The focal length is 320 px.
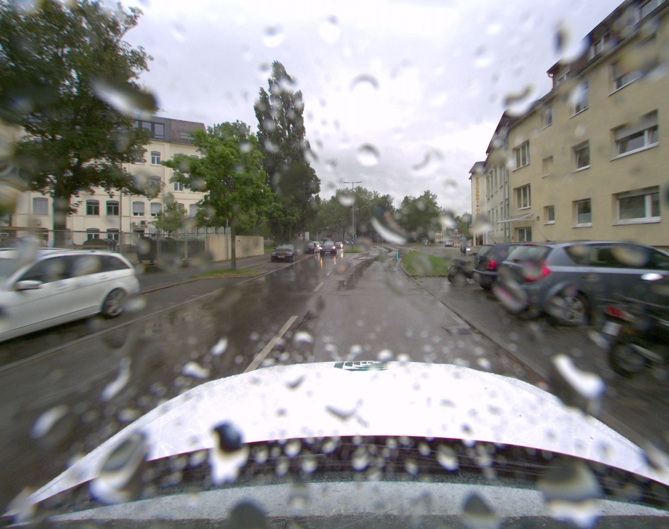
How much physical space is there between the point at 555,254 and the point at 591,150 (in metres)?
11.8

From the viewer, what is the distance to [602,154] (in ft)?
41.7

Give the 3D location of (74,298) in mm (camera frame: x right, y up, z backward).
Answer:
(-4634, -564, -6238)

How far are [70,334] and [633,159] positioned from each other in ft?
57.5

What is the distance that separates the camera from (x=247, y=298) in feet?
30.6

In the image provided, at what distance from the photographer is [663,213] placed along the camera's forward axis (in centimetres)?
1025

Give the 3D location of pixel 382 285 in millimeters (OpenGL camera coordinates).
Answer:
(1621, -674, -10694)

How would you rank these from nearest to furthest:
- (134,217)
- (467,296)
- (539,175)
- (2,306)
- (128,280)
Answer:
(2,306) < (128,280) < (467,296) < (539,175) < (134,217)

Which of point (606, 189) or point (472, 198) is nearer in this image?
point (606, 189)

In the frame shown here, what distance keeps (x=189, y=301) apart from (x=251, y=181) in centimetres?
859

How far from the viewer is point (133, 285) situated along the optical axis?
7822mm

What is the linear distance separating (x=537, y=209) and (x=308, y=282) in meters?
14.6

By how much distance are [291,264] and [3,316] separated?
17191 millimetres

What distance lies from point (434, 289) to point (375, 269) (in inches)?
268

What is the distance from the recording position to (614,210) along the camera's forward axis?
40.6 ft

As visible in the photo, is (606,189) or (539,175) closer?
(606,189)

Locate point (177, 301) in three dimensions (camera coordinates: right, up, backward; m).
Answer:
(-4.22, -0.96, -9.24)

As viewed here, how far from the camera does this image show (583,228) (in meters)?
14.3

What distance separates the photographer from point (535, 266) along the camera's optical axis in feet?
18.2

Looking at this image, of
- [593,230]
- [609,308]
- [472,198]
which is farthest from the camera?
[472,198]

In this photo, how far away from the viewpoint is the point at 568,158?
14960 millimetres

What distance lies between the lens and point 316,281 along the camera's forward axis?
1200 cm
